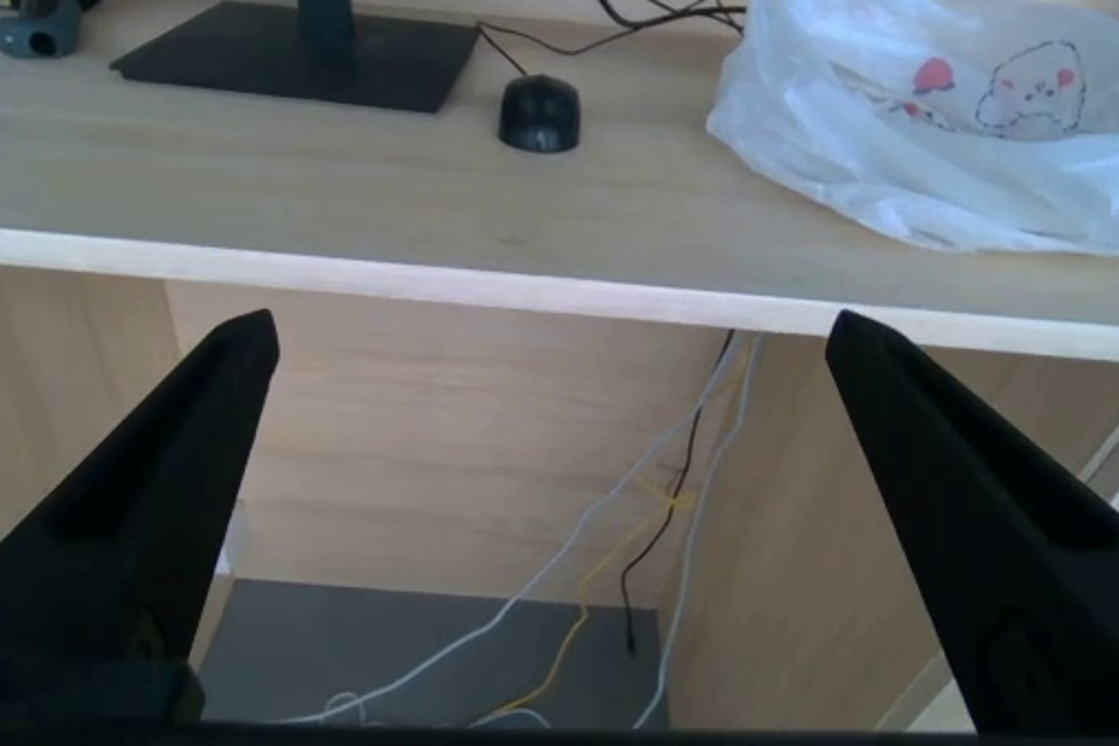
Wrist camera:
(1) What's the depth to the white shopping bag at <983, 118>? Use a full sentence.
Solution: Seen from the camera, the white shopping bag at <983, 118> lies at a depth of 21.3in.
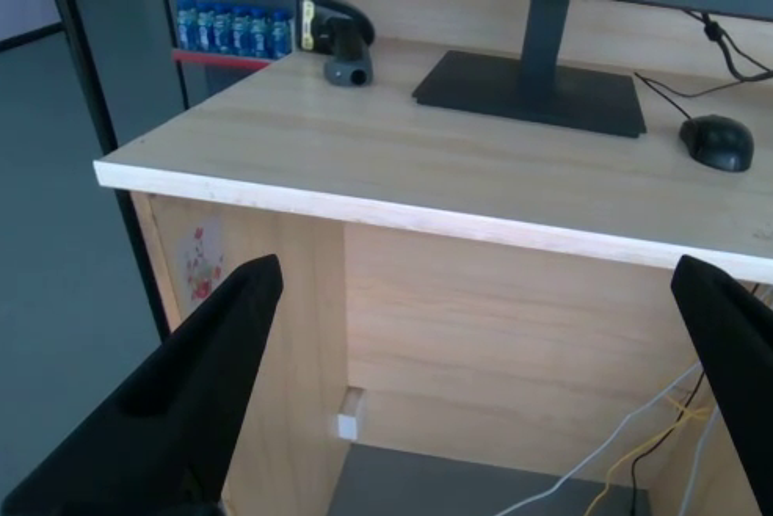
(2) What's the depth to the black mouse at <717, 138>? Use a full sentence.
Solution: Seen from the camera, the black mouse at <717, 138> lies at a depth of 18.1in.
